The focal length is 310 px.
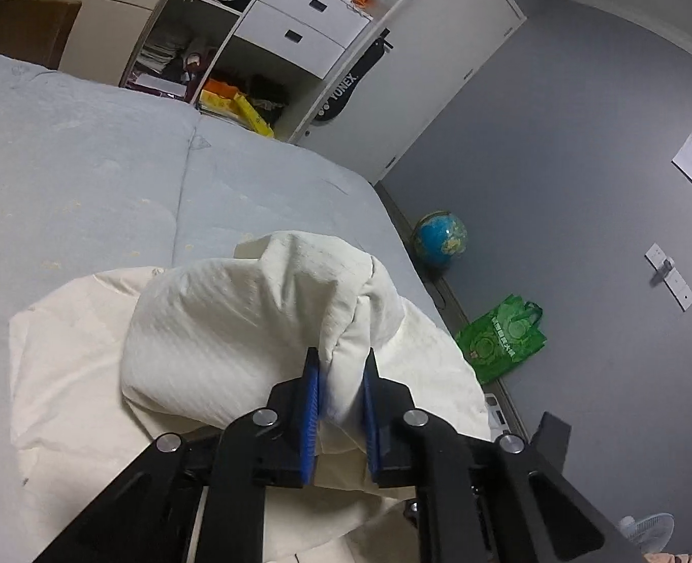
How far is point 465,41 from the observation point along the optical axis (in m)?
1.60

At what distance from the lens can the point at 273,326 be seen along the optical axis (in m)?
0.14

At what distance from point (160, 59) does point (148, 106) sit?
0.91 meters

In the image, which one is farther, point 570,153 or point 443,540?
point 570,153

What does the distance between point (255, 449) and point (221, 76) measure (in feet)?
5.84

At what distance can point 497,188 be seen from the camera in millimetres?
1615

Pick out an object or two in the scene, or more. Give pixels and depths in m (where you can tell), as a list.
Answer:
- large cream quilted garment (220, 335): 0.151 m
- pale blue bed (62, 177)
- green bag (504, 335): 1.296 m
- globe (439, 233): 1.502 m

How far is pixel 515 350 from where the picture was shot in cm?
125.3

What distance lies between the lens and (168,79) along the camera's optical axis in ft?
3.66

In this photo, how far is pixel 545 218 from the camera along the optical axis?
1.36m

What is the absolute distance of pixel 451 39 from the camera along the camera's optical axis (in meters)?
1.57

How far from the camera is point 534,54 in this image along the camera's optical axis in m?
1.41

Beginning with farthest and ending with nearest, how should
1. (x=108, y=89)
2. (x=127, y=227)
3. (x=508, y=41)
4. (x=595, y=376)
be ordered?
(x=508, y=41) → (x=595, y=376) → (x=108, y=89) → (x=127, y=227)

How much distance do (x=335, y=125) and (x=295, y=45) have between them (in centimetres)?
89.5

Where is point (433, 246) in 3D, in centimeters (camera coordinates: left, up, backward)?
(-43.8, 17.4, -152.1)

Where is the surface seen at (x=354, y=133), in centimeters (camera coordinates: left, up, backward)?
(-6.6, 104.7, -203.7)

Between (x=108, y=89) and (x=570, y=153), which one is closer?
(x=108, y=89)

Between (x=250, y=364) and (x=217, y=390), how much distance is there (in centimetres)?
2.3
